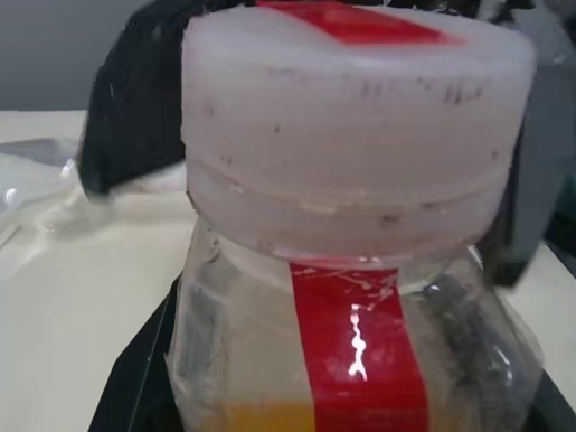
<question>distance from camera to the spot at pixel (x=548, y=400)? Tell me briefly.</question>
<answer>About 0.065 m from the camera.</answer>
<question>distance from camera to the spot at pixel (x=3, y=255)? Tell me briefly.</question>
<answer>About 0.305 m from the camera.</answer>
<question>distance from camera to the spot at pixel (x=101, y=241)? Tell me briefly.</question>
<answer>About 0.320 m from the camera.</answer>
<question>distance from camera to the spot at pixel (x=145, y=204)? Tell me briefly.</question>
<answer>About 0.364 m from the camera.</answer>
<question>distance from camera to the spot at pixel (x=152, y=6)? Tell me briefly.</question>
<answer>About 0.094 m from the camera.</answer>
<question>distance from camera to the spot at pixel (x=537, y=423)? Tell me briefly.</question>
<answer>About 0.063 m from the camera.</answer>
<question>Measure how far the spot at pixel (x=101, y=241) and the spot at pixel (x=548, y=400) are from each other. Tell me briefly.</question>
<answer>They're about 0.310 m apart.</answer>
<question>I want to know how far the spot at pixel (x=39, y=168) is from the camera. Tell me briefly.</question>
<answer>The spot at pixel (x=39, y=168) sits about 0.311 m away.</answer>
